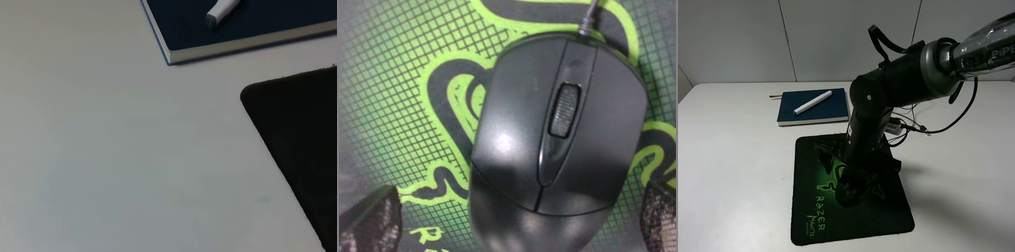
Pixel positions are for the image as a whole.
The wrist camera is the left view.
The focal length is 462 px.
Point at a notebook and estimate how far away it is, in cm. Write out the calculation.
Position in the image: (256, 26)
Edge pixels: (153, 32), (331, 32)
Size in the image = 331 - 153 = 178 px
Actual size ≈ 20.0 cm
Depth = focal length × actual size / size in the image = 462 × 20.0 / 178 = 51.9 cm
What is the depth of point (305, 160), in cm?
42.8
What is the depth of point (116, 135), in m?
0.454
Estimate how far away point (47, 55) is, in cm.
51.6
